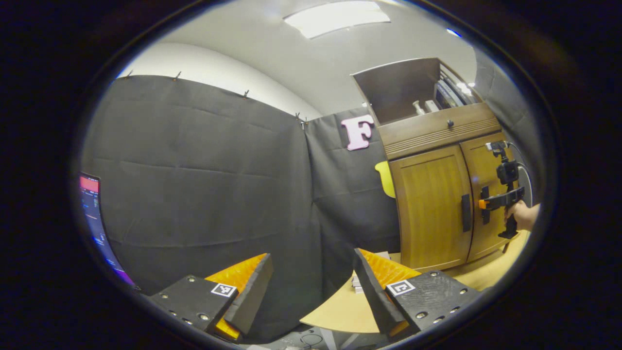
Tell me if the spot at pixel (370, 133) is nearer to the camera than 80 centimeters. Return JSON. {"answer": false}
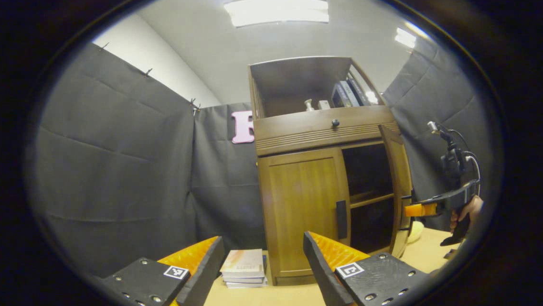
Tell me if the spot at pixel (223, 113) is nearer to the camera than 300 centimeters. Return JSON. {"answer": true}
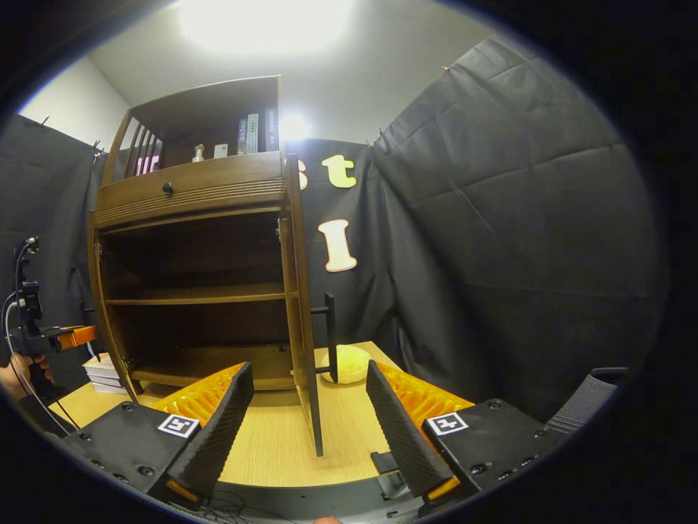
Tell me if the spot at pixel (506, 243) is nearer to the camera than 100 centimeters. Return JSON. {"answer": true}
